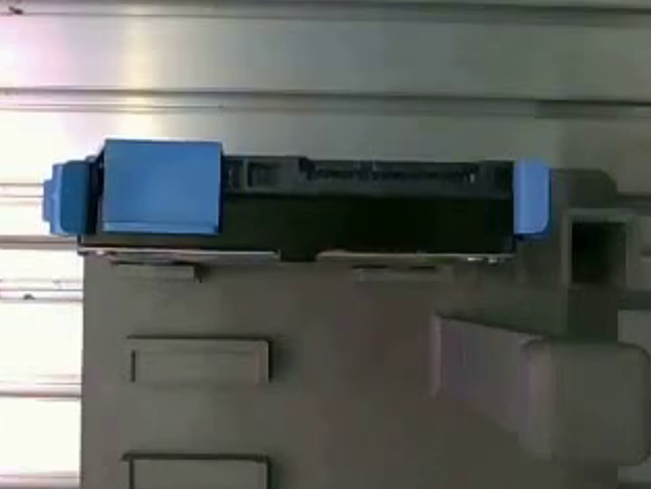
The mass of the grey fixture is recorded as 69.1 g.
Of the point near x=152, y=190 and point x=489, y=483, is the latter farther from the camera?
yes

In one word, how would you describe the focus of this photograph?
Soft

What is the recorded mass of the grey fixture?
69.1 g

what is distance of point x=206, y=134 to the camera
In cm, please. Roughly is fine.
34 cm

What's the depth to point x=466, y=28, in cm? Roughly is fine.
35 cm

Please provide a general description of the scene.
A long black component with blue parts at its ends sits along the upper edge of a grey fixture. The fixture has raised rectangular features and a block-like projection at the lower right. Behind it lies a metallic surface with horizontal grooves.

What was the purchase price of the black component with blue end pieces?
The photo cannot show its price.

